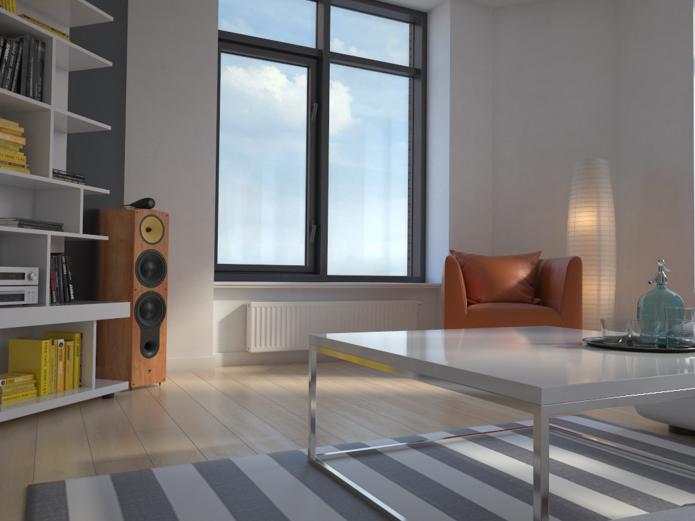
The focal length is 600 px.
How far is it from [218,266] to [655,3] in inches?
153

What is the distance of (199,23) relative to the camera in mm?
4095

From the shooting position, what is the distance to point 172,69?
4007mm

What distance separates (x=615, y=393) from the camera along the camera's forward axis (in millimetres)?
1183

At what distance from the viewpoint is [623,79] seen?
15.9 ft

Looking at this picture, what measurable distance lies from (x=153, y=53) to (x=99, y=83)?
48 cm

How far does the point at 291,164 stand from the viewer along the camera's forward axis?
487cm

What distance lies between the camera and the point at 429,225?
524 cm

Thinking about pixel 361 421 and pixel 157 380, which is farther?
pixel 157 380

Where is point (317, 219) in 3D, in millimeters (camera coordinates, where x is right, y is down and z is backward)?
(-240, -334, -4901)

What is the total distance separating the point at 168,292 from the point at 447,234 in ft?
7.54

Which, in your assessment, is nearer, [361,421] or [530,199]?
[361,421]

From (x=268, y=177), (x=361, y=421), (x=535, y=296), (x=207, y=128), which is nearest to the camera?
(x=361, y=421)

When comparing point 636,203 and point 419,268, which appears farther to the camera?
point 419,268

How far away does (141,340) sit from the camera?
3353 mm

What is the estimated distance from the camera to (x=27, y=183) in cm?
292

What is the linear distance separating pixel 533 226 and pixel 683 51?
1670 mm

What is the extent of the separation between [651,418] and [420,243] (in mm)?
2910

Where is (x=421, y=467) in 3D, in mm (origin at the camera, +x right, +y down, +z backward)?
(248, 689, -2006)

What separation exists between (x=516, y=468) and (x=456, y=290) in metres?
1.98

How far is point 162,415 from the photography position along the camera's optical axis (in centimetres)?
276

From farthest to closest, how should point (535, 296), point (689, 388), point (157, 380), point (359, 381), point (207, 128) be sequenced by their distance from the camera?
1. point (535, 296)
2. point (207, 128)
3. point (359, 381)
4. point (157, 380)
5. point (689, 388)

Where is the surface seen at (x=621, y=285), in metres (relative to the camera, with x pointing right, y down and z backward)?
(2.19, 0.20, -4.82)
